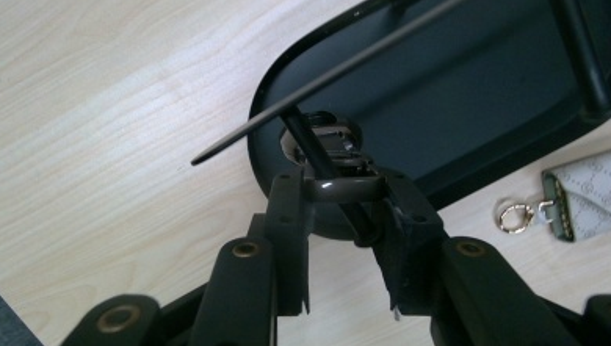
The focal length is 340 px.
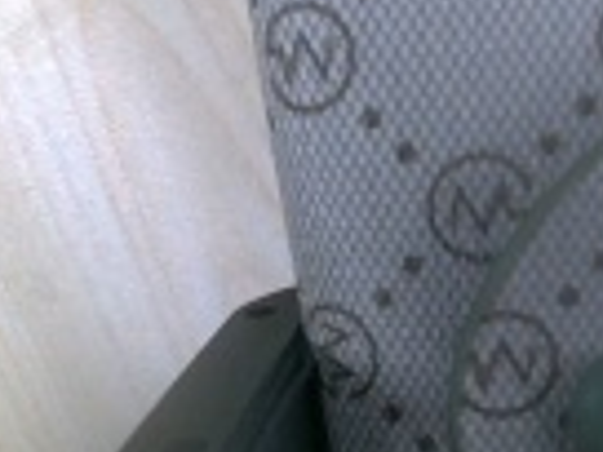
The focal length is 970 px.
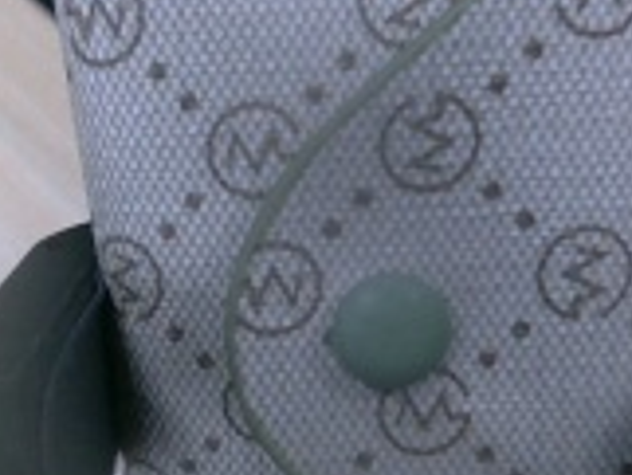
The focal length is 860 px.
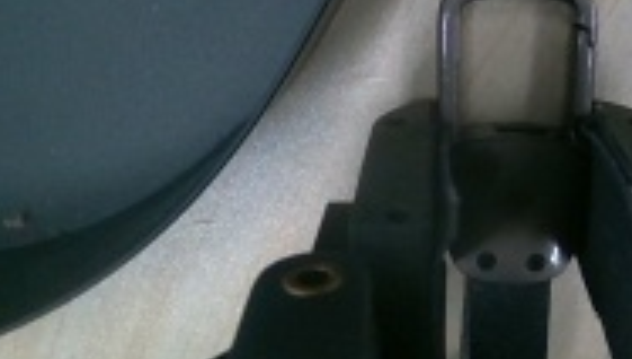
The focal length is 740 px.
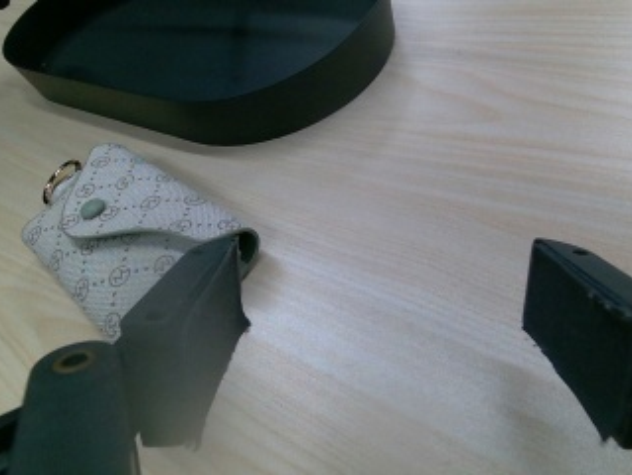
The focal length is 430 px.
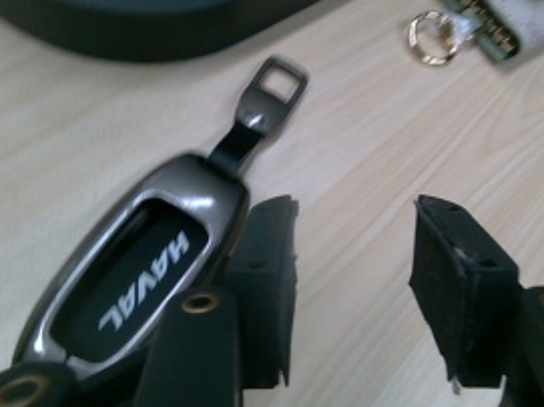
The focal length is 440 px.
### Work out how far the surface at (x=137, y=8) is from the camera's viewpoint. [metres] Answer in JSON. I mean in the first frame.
{"answer_m": 0.239}

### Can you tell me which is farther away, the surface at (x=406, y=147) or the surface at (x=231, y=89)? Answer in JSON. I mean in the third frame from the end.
{"answer": "surface at (x=231, y=89)"}

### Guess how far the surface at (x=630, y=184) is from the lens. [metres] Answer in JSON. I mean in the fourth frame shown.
{"answer_m": 0.073}

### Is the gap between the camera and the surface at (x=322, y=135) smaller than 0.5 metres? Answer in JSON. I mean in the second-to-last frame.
{"answer": true}

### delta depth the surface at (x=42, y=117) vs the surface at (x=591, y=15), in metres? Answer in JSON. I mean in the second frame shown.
{"answer_m": 0.085}

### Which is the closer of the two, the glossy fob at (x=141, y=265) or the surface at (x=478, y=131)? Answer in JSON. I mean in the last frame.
{"answer": "glossy fob at (x=141, y=265)"}

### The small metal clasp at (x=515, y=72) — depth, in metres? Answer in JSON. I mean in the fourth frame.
{"answer_m": 0.089}

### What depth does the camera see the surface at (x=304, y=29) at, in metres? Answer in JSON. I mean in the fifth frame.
{"answer_m": 0.263}

